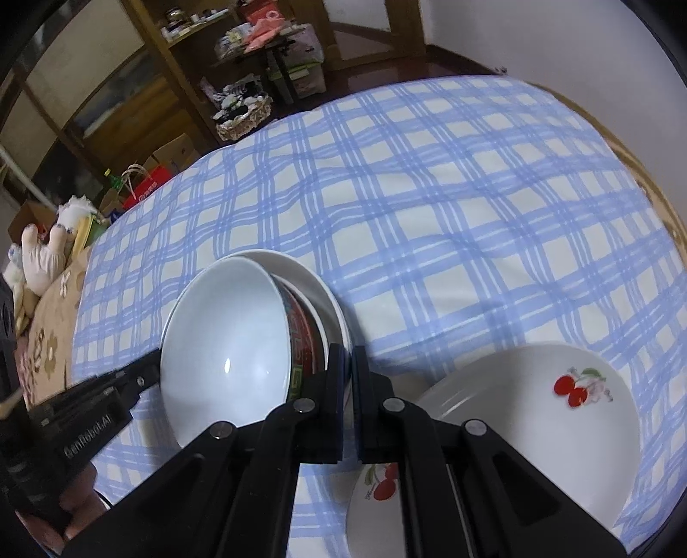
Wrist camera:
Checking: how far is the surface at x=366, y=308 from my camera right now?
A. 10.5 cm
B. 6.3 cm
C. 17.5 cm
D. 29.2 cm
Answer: C
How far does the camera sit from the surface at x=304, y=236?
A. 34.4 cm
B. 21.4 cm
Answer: B
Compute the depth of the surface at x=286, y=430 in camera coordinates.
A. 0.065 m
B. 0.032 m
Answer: A
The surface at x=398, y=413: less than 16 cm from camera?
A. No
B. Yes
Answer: B
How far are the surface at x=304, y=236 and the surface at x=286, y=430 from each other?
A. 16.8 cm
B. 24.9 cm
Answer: A
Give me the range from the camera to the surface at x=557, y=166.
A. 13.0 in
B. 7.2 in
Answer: B
